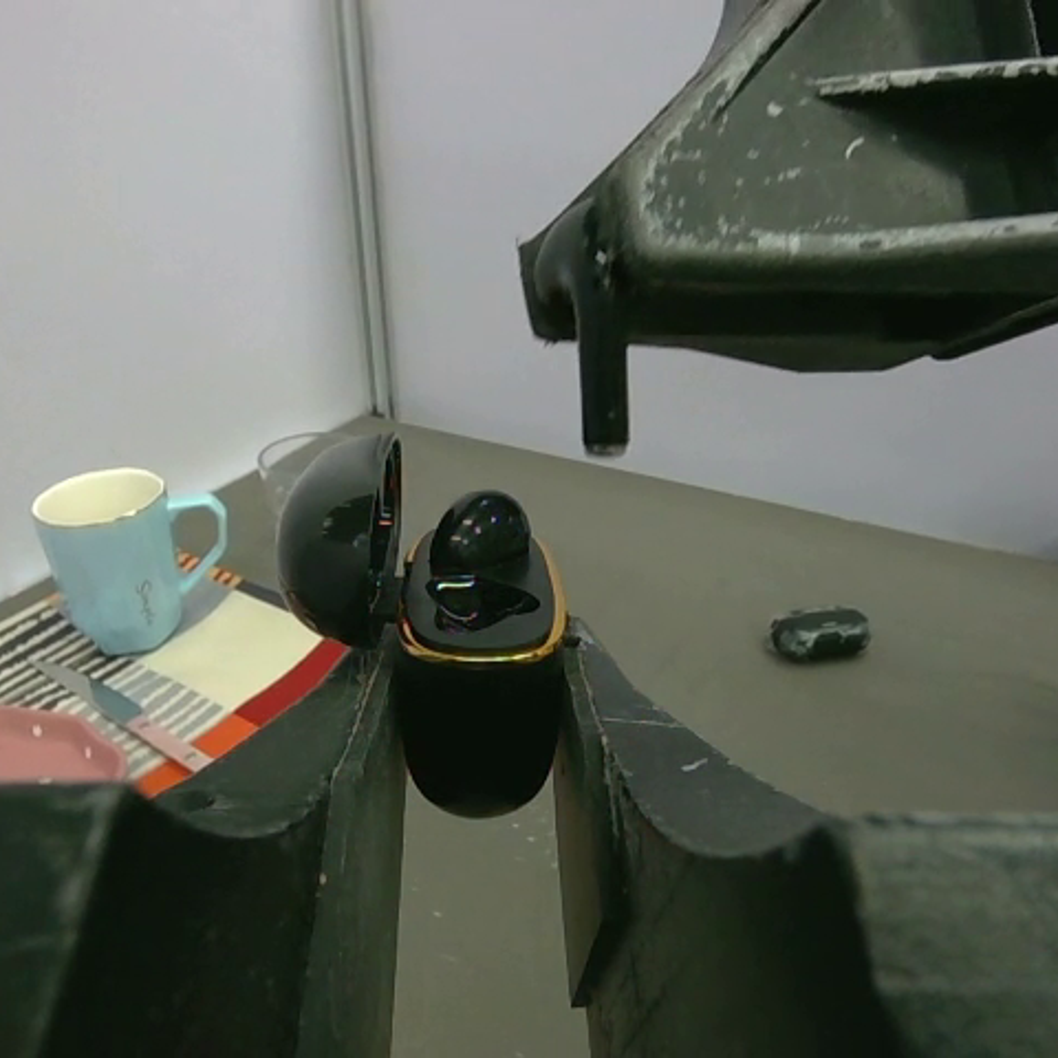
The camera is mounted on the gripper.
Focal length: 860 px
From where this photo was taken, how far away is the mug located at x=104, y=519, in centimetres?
58.0 centimetres.
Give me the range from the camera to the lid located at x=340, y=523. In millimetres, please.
106 millimetres.
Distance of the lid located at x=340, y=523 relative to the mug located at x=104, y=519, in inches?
20.8 inches.
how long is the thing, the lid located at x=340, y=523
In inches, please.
1.1 inches.
